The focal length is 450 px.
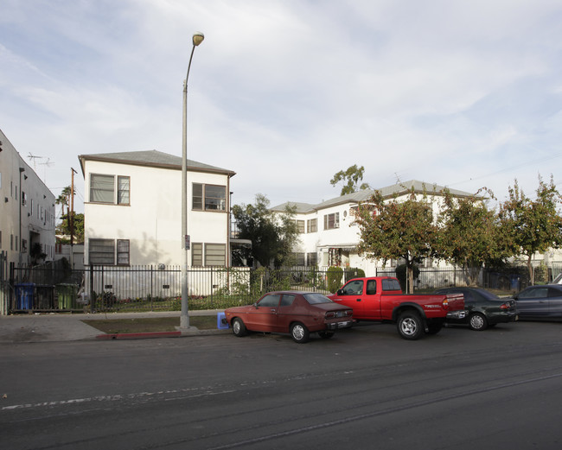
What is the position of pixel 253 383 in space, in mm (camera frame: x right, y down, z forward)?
(-460, 2671, 7629)

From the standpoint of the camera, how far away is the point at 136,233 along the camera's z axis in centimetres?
2345

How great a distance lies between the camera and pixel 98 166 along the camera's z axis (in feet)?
75.4

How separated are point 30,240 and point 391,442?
34.7 meters

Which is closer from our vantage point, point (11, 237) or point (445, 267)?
point (11, 237)

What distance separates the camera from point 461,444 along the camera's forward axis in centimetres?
480

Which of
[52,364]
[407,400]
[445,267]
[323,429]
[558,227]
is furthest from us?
[445,267]

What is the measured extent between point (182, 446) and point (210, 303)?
1603cm

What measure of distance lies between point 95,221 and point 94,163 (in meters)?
2.95

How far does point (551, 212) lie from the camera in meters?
24.5

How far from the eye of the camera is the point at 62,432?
5254 mm

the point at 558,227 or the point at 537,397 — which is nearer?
the point at 537,397

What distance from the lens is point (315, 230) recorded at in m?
40.4

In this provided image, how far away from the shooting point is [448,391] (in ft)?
22.8

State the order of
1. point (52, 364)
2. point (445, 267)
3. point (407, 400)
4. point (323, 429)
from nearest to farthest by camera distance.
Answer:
point (323, 429) < point (407, 400) < point (52, 364) < point (445, 267)

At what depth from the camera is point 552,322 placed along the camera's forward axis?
16.5 m

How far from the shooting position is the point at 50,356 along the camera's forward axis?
10.1 metres

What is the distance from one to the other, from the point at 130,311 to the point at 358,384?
541 inches

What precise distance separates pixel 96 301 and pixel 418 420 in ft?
53.4

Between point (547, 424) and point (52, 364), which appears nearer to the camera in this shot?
point (547, 424)

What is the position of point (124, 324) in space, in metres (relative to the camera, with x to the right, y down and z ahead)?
(-5.33, 3.38, 15.35)

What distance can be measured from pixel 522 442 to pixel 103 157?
22.1 m

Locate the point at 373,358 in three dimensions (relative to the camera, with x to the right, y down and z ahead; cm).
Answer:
(204, 292, 991)
